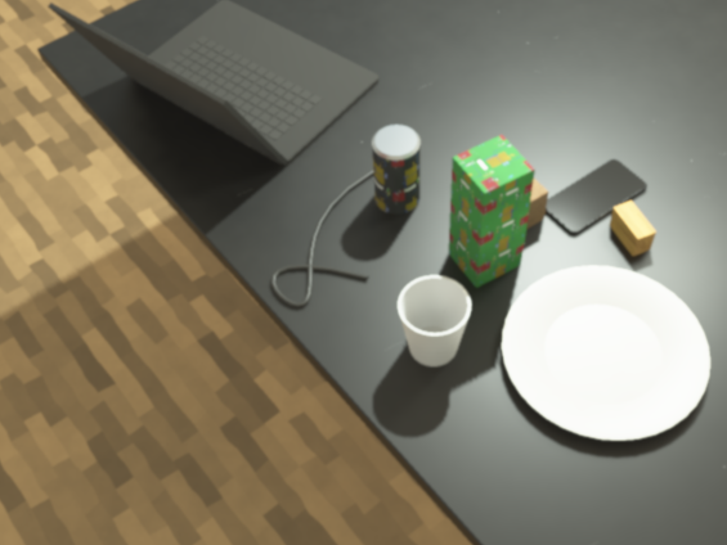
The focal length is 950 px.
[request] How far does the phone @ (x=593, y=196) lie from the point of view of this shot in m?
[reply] Around 1.37 m
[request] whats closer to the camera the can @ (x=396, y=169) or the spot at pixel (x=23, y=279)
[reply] The can @ (x=396, y=169)
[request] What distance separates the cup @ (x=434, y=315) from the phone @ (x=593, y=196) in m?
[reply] Around 0.32 m
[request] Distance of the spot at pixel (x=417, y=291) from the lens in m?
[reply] Around 1.20 m
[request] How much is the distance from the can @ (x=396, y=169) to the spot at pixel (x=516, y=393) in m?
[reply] Around 0.34 m
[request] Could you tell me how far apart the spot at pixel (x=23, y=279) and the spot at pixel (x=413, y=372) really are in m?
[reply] Around 1.58 m
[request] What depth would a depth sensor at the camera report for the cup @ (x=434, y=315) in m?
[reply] Around 1.24 m
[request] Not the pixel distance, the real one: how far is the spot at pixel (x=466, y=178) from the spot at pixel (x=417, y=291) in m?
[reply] Around 0.15 m
